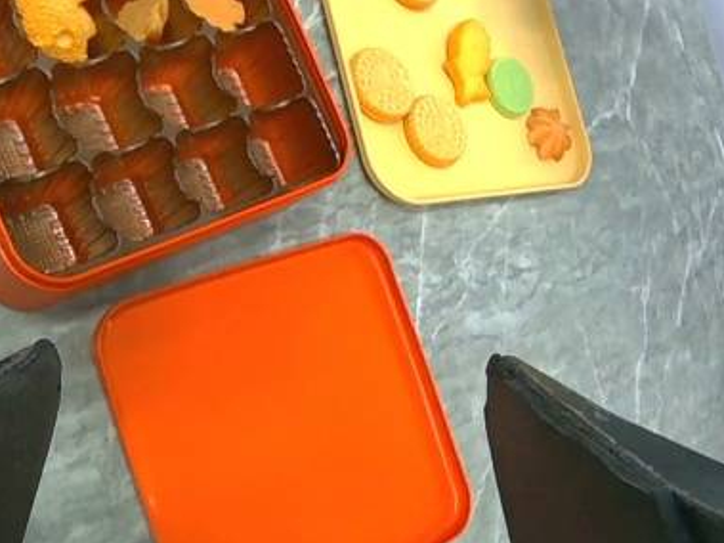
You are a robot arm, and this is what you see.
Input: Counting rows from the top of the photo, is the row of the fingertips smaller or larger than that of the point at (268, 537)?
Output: Smaller
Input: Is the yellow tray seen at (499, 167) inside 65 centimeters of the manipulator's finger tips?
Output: Yes
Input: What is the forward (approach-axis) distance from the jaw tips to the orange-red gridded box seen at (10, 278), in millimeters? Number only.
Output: 106
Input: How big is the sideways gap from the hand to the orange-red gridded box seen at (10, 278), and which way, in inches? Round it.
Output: left 4
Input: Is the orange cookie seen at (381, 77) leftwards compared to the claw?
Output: No
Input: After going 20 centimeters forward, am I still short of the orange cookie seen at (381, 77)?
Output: Yes
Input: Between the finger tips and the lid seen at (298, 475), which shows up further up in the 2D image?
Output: The finger tips
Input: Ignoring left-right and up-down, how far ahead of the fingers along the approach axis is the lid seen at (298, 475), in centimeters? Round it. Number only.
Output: 9
